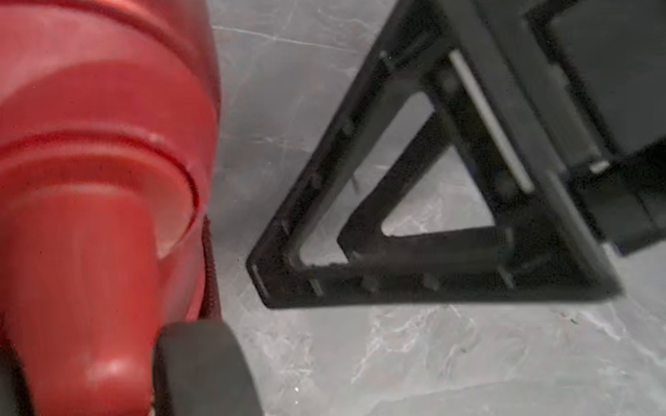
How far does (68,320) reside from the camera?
0.07 meters

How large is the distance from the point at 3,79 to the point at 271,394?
0.808 feet

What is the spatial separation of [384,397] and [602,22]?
0.717 ft

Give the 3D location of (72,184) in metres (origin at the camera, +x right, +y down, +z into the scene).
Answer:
(-0.037, -0.003, 0.075)

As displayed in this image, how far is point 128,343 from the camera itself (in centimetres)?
6.9

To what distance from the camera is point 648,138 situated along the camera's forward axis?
137mm

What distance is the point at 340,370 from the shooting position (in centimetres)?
30.9

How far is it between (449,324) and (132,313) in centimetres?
29.2

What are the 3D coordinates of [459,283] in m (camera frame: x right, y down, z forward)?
(0.032, 0.021, 0.167)

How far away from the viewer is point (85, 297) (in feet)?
0.23

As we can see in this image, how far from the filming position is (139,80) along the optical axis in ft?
0.26

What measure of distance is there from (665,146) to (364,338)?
0.21m

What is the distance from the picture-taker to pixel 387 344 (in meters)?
0.33

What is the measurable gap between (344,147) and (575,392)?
248mm

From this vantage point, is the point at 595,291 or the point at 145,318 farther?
the point at 595,291

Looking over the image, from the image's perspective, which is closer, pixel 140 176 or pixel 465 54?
pixel 140 176

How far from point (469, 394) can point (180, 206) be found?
0.897ft

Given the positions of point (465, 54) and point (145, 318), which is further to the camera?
point (465, 54)

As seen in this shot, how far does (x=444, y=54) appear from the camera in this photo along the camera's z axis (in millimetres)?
148

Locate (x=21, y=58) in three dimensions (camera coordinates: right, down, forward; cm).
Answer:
(-4.2, -1.9, 7.0)

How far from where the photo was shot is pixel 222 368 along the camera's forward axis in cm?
7.6
